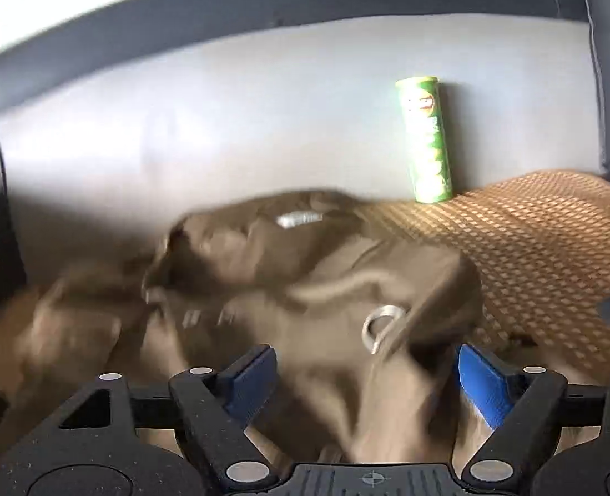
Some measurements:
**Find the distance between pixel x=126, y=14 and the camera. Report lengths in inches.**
Approx. 23.4 in

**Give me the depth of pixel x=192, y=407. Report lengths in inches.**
Approx. 3.4 in

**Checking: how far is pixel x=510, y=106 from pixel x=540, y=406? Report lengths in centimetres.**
Approx. 78.9 cm

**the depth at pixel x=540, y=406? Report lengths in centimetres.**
Approx. 7.4 cm

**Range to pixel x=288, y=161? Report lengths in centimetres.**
Approx. 71.7 cm

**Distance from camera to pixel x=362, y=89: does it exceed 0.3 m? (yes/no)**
Yes

